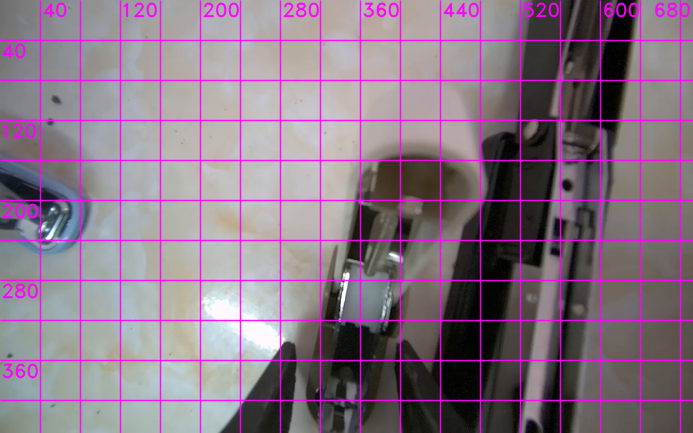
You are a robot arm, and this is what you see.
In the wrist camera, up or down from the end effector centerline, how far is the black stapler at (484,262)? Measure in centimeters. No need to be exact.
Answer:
Up by 3 centimetres
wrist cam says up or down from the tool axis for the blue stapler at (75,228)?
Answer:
Up
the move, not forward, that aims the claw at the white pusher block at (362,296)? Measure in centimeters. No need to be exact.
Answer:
Right by 1 centimetre, then up by 3 centimetres
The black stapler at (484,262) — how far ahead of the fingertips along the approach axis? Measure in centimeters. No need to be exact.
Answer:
Around 1 centimetre
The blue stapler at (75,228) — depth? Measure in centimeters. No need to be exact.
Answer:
Around 10 centimetres
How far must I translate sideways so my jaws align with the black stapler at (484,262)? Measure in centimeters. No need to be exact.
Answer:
Right by 5 centimetres
